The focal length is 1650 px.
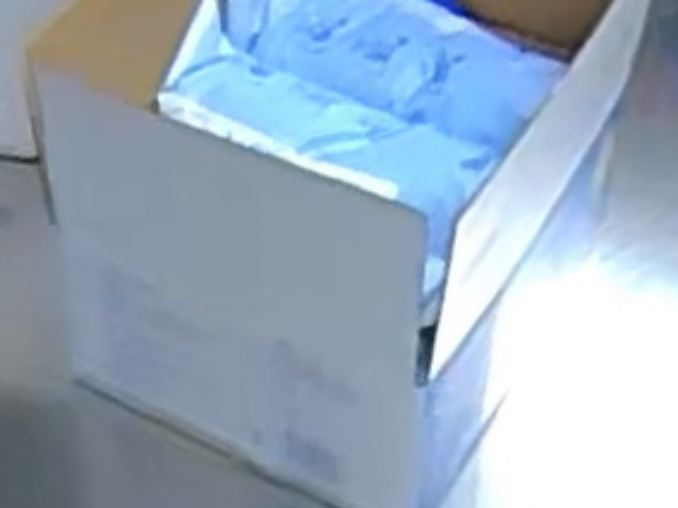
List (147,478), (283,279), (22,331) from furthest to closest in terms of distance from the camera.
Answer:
(22,331) → (147,478) → (283,279)

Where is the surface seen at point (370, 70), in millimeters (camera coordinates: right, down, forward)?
(16, -94, 851)

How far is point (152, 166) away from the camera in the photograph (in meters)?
0.696

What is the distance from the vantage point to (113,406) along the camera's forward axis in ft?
2.785

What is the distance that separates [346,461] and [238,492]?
0.089 meters

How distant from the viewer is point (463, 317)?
28.43 inches

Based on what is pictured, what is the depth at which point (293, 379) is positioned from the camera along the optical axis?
0.735 m

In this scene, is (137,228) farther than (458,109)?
No

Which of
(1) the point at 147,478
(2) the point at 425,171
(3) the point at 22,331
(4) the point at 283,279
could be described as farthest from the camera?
(3) the point at 22,331

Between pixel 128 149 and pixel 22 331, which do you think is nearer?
pixel 128 149

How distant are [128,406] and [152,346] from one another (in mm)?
71

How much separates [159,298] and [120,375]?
89mm

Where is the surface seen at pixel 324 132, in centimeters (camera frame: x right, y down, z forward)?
(-0.7, -5.9, 80.7)

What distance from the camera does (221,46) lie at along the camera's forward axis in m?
0.846

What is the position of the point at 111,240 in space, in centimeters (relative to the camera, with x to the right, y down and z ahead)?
(-10.1, -0.6, 73.4)

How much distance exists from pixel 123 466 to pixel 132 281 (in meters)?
0.174

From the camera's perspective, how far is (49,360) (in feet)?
3.287

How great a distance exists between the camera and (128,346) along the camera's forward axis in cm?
78.9

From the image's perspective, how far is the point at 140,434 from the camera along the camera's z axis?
2.791 ft

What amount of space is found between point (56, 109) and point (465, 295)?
0.193 metres

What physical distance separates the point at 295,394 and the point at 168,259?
0.275 feet

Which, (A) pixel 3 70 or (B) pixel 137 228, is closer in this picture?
(B) pixel 137 228

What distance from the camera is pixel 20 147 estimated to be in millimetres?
959
